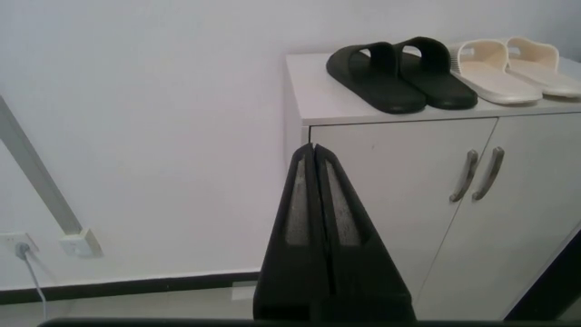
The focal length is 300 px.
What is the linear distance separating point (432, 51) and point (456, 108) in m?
0.13

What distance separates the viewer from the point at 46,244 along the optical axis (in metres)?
0.78

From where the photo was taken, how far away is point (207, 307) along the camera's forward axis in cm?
89.1

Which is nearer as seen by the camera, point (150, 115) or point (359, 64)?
point (359, 64)

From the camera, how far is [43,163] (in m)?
0.65

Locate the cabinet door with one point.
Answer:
(390,200)

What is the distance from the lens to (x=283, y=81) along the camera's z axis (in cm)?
59.2

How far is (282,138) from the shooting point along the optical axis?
0.66m

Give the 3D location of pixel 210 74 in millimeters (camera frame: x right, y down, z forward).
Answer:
(-156, -176, 574)

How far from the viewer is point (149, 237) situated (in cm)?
79.7

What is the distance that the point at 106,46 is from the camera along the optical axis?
52.9 cm

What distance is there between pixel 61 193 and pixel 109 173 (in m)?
0.14

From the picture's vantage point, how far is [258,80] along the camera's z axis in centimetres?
58.9

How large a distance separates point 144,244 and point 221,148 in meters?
0.38

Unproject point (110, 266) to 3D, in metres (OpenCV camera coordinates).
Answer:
(-0.519, 0.290, 0.847)

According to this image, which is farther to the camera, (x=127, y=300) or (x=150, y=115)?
(x=127, y=300)

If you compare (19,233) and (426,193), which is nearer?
(426,193)

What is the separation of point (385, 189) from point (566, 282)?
539 mm
